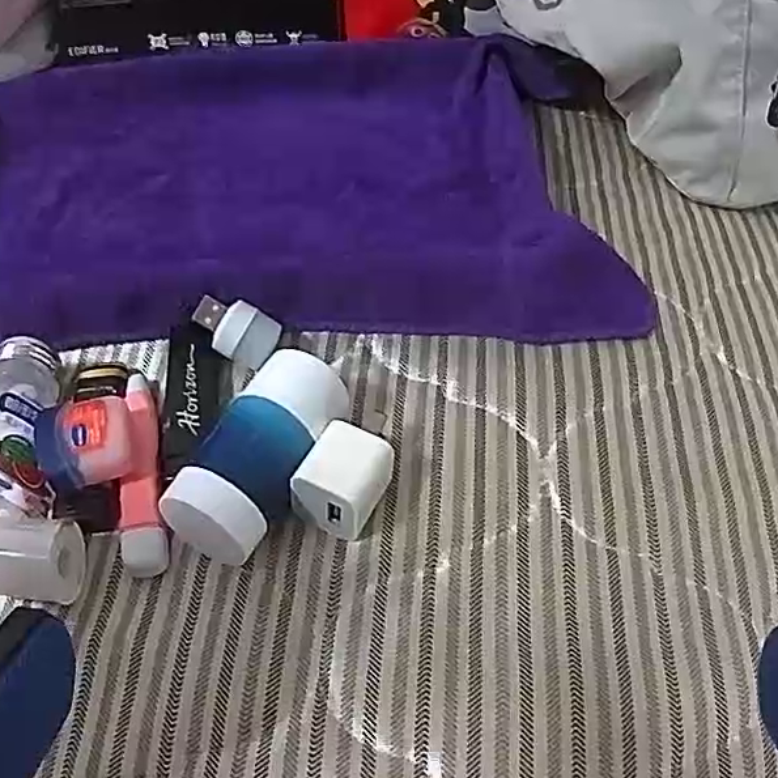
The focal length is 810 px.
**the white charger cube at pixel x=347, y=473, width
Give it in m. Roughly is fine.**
0.03 m

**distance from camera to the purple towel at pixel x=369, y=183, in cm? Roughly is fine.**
41 cm

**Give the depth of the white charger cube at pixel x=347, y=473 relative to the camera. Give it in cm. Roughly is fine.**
27 cm

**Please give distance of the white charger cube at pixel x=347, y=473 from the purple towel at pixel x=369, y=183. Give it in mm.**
197 mm

